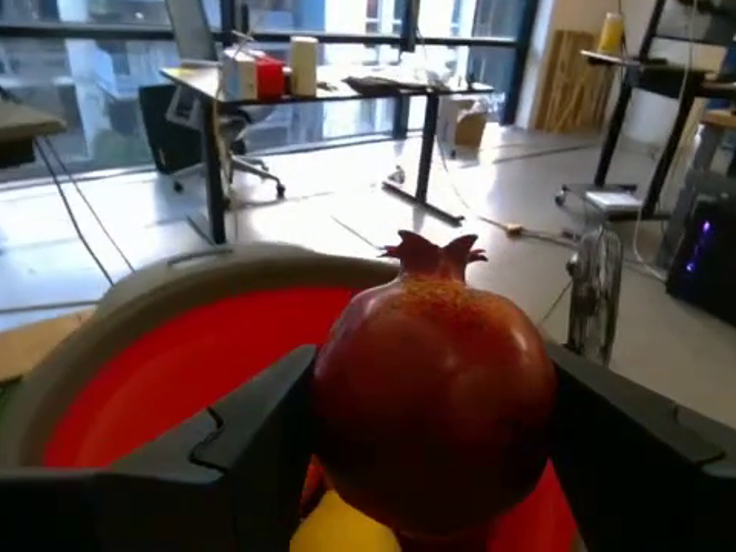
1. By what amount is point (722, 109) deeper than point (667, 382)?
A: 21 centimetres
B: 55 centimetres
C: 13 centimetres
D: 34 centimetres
B
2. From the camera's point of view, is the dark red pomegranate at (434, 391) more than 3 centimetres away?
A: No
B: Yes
B
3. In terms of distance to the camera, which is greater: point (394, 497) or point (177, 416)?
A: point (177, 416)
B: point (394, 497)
A
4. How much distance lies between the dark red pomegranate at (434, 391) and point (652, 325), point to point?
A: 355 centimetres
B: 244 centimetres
B
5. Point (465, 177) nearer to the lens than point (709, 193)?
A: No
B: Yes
A
